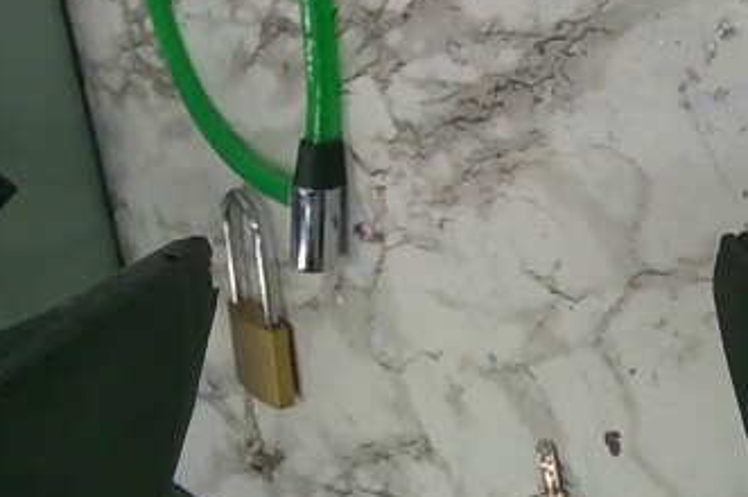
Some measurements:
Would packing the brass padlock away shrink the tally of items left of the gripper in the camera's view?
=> yes
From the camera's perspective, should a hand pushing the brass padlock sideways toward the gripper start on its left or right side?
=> left
